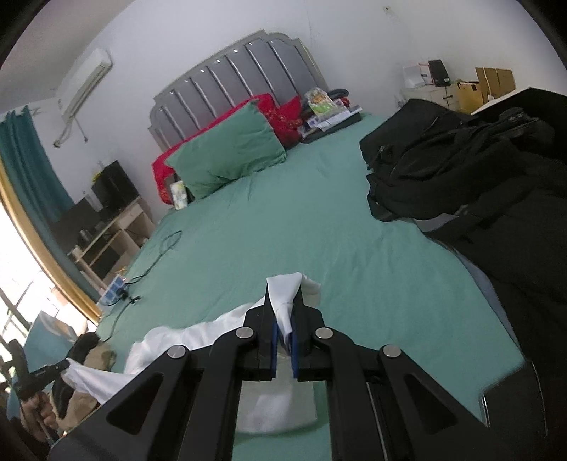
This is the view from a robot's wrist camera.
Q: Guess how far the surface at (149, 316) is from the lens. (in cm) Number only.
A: 49.6
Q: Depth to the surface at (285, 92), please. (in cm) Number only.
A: 138.3
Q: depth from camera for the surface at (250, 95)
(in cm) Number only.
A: 139.5
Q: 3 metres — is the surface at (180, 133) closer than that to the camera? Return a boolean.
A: true
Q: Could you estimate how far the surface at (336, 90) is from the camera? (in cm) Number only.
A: 107.0
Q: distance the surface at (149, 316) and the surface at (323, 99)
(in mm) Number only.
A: 1262
